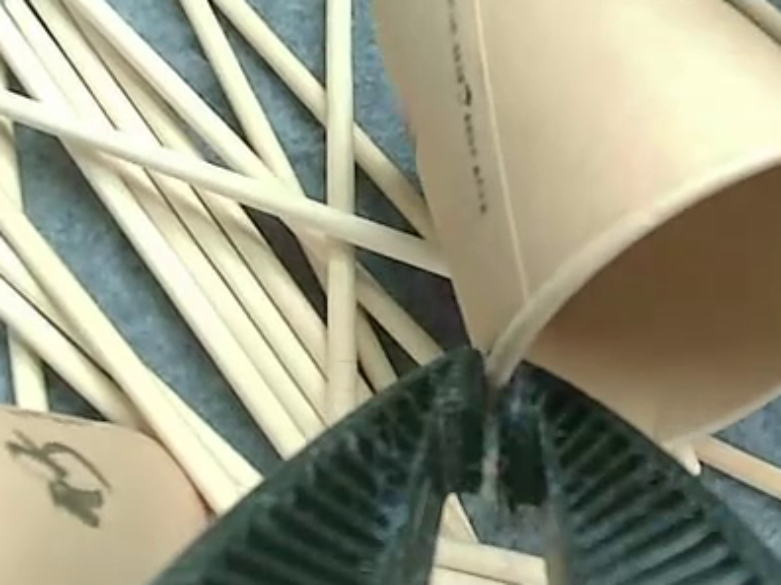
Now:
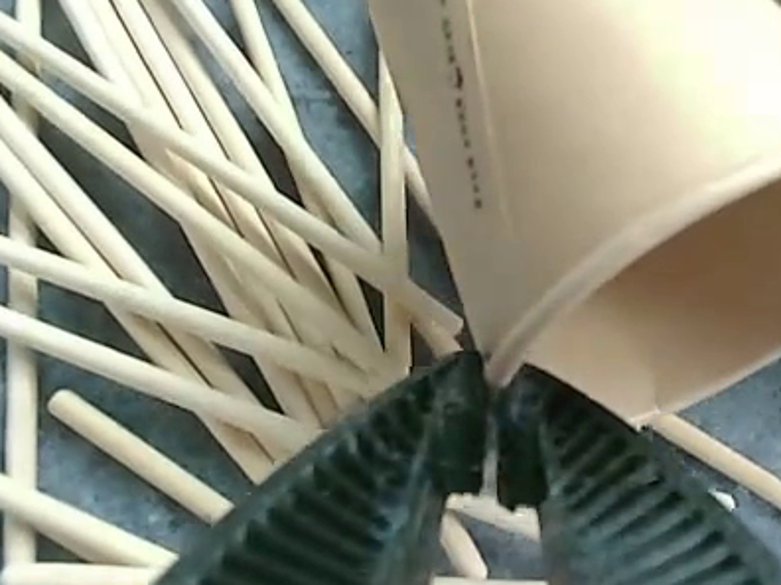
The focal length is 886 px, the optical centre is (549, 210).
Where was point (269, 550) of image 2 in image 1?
on the gripper
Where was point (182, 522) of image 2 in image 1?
out of view
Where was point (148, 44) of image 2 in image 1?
[128, 124]
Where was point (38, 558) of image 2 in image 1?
out of view
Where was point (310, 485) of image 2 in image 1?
on the gripper
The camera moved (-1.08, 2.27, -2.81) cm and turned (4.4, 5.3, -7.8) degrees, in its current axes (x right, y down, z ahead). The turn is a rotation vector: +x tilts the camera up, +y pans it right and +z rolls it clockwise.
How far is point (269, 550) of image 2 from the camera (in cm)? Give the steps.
In image 1: it moves with the camera, so can't triangulate
Depth by eye: about 8.6 cm
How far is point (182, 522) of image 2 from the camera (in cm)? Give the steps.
In image 1: out of view, so can't triangulate
Depth by eye: about 18.6 cm
